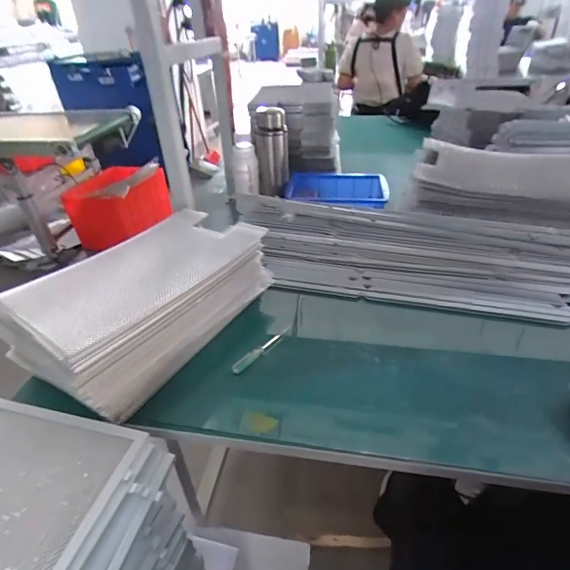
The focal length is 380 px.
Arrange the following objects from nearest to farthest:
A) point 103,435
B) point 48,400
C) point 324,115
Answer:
point 103,435, point 48,400, point 324,115

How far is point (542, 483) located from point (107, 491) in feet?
1.532

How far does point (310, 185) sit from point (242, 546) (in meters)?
0.943

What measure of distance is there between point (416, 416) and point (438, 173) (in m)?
0.500

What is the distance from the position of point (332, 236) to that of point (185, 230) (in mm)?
299

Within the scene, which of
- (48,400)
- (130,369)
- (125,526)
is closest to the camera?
(125,526)

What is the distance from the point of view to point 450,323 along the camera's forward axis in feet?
2.237

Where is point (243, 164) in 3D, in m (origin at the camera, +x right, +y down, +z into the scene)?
(-0.107, -0.309, 0.986)

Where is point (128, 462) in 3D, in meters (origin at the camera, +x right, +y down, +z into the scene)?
(-0.167, 0.189, 0.410)

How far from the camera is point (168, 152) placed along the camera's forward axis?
74.8cm

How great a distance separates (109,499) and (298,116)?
3.549 feet

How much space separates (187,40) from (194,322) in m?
0.762

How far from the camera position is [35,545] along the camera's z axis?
34.8 centimetres

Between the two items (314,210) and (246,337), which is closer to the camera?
(246,337)

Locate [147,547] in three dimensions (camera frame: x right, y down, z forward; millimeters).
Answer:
(-162, 310, 454)

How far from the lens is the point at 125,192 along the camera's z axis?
2540 mm

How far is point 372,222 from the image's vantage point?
0.817 m

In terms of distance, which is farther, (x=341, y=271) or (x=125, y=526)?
(x=341, y=271)

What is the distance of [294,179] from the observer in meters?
1.075

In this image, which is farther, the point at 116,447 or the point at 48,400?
the point at 48,400

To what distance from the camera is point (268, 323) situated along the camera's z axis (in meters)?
0.769

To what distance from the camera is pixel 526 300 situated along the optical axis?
657 millimetres

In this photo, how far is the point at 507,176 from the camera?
0.884 m
